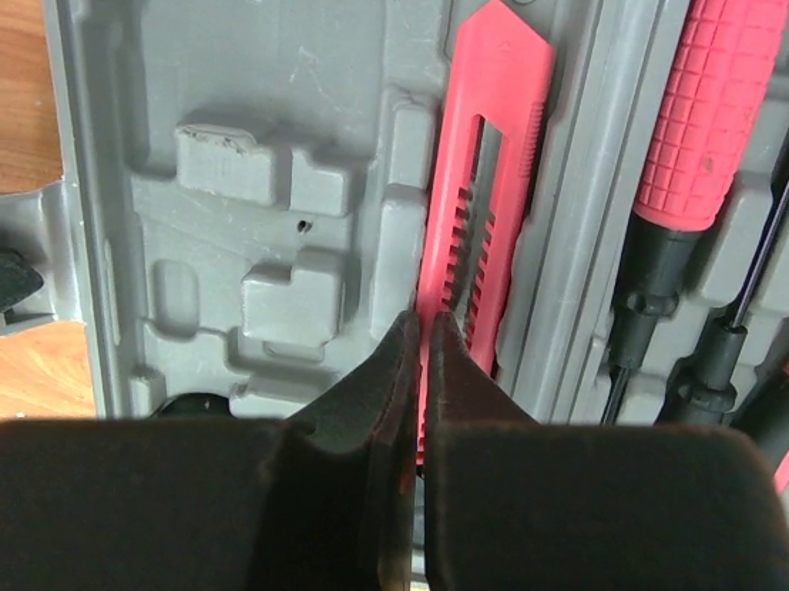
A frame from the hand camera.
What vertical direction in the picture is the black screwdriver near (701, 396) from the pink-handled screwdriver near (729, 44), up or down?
down

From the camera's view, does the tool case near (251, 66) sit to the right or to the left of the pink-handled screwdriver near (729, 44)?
left

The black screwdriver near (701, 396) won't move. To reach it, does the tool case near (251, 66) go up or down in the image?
down

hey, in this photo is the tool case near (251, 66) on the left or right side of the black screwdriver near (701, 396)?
left

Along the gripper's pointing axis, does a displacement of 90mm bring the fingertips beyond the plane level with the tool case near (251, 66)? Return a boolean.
true

